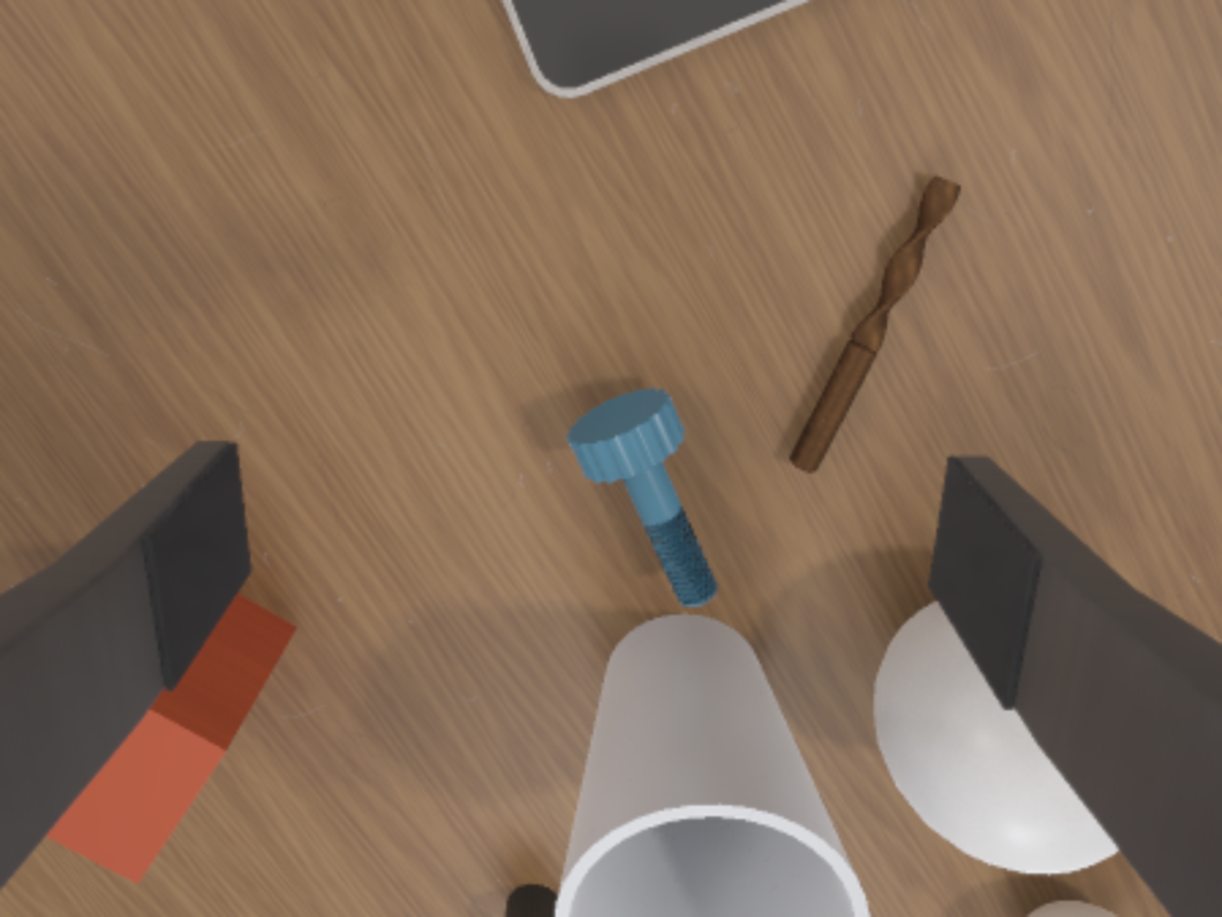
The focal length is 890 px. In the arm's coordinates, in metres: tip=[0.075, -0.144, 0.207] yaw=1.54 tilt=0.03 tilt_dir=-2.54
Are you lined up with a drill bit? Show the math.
Drill bit: at (872, 330)
Going straight down, the gripper lands at: (604, 273)
Error right in the image ≈ 0.070 m
Error up in the image ≈ -0.012 m
Image right, in the arm's axes = (cos(yaw), sin(yaw)) = (cos(1.54), sin(1.54)) = (0.031, 1.000)
Image up, in the arm's axes = (-sin(yaw), cos(yaw)) = (-1.000, 0.031)
Move = error right * image right + error up * image up = 0.070 * (0.031, 1.000) + (-0.012) * (-1.000, 0.031) = (0.014, 0.070) m
New position = tip + move = (0.075, -0.144) + (0.014, 0.070) = (0.089, -0.074) m
Distance to move = sqrt(0.014^2 + 0.070^2) = 0.071 m
Lined up (within 0.02 m)? 0.071 >= 0.02, so no
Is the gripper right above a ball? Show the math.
Ball: at (975, 757)
Going straight down, the gripper lands at: (604, 273)
Error right in the image ≈ 0.088 m
Error up in the image ≈ -0.098 m
Image right, in the arm's axes = (cos(yaw), sin(yaw)) = (cos(1.54), sin(1.54)) = (0.031, 1.000)
Image up, in the arm's axes = (-sin(yaw), cos(yaw)) = (-1.000, 0.031)
Move = error right * image right + error up * image up = 0.088 * (0.031, 1.000) + (-0.098) * (-1.000, 0.031) = (0.101, 0.085) m
New position = tip + move = (0.075, -0.144) + (0.101, 0.085) = (0.176, -0.059) m
Distance to move = sqrt(0.101^2 + 0.085^2) = 0.132 m
Lined up (within 0.02 m)? 0.132 >= 0.02, so no
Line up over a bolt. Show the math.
Bolt: at (635, 453)
Going straight down, the gripper lands at: (604, 273)
Error right in the image ≈ 0.009 m
Error up in the image ≈ -0.038 m
Image right, in the arm's axes = (cos(yaw), sin(yaw)) = (cos(1.54), sin(1.54)) = (0.031, 1.000)
Image up, in the arm's axes = (-sin(yaw), cos(yaw)) = (-1.000, 0.031)
Move = error right * image right + error up * image up = 0.009 * (0.031, 1.000) + (-0.038) * (-1.000, 0.031) = (0.038, 0.008) m
New position = tip + move = (0.075, -0.144) + (0.038, 0.008) = (0.113, -0.136) m
Distance to move = sqrt(0.038^2 + 0.008^2) = 0.039 m
Lined up to begin with (within 0.02 m)? 0.039 >= 0.02, so no
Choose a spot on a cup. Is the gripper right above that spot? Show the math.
Cup: at (703, 874)
Going straight down, the gripper lands at: (604, 273)
Error right in the image ≈ 0.031 m
Error up in the image ≈ -0.151 m
Image right, in the arm's axes = (cos(yaw), sin(yaw)) = (cos(1.54), sin(1.54)) = (0.031, 1.000)
Image up, in the arm's axes = (-sin(yaw), cos(yaw)) = (-1.000, 0.031)
Move = error right * image right + error up * image up = 0.031 * (0.031, 1.000) + (-0.151) * (-1.000, 0.031) = (0.152, 0.026) m
New position = tip + move = (0.075, -0.144) + (0.152, 0.026) = (0.227, -0.118) m
Distance to move = sqrt(0.152^2 + 0.026^2) = 0.154 m
Lined up (within 0.02 m)? 0.154 >= 0.02, so no
